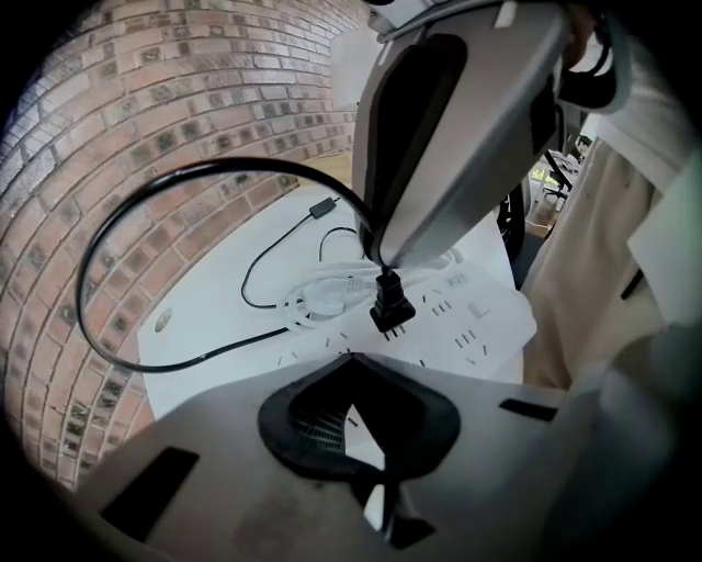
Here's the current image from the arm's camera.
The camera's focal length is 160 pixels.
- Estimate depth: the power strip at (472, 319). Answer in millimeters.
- roughly 107mm
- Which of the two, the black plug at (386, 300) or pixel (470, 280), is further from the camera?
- pixel (470, 280)
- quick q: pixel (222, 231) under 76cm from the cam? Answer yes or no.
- yes
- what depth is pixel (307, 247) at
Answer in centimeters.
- roughly 27.2cm
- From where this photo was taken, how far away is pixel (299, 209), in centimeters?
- roughly 40.0cm
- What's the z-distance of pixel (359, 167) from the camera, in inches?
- roughly 2.8in
